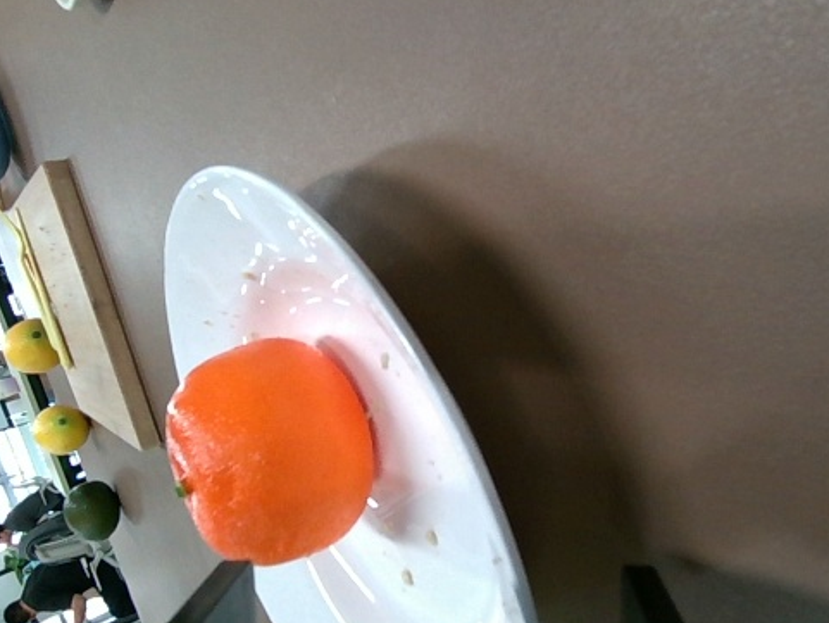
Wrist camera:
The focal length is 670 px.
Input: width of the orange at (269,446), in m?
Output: 0.061 meters.
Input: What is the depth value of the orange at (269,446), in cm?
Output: 19.5 centimeters.
